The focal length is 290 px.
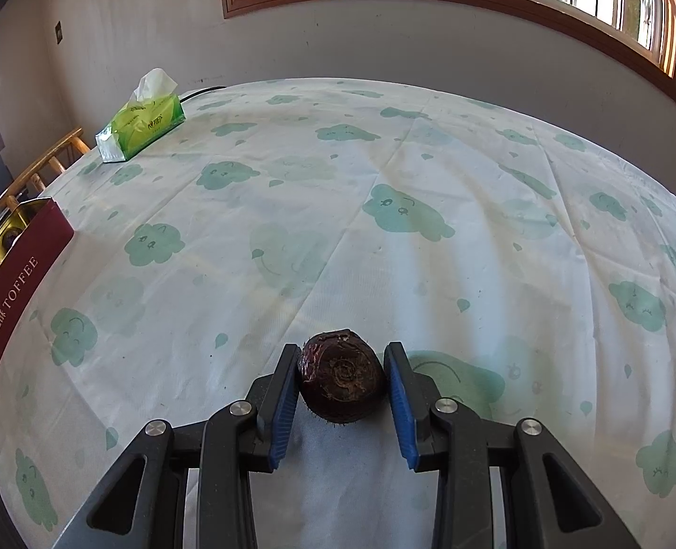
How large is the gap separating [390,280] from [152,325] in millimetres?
138

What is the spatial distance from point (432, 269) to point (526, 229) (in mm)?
89

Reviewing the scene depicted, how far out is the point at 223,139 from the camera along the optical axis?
30.3 cm

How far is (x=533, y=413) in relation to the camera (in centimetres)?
9.9

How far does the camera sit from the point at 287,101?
1.264 feet

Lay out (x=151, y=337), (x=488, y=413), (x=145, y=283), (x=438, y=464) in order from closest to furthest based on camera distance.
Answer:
1. (x=438, y=464)
2. (x=488, y=413)
3. (x=151, y=337)
4. (x=145, y=283)

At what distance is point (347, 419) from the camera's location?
9.7 cm

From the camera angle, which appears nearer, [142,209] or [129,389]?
[129,389]

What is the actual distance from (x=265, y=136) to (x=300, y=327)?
0.246 metres

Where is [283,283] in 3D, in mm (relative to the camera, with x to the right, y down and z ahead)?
(-29, 5, 156)

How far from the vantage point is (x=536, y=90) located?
20.84 inches

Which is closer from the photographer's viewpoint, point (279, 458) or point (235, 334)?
point (279, 458)

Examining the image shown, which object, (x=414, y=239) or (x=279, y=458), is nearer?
(x=279, y=458)

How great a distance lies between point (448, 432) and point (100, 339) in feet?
0.632

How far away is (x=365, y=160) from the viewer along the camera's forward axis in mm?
240

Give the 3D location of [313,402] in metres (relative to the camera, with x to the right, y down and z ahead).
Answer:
(-0.009, 0.046, 0.098)

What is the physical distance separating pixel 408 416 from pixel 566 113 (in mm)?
905

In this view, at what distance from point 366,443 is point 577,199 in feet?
0.938

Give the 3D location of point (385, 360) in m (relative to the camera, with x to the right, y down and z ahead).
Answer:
(0.019, 0.034, 0.112)

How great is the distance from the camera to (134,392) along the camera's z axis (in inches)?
4.51

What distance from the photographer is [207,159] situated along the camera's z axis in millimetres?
267

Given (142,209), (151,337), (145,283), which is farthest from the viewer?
(142,209)

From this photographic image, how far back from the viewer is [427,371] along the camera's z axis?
12.0 cm
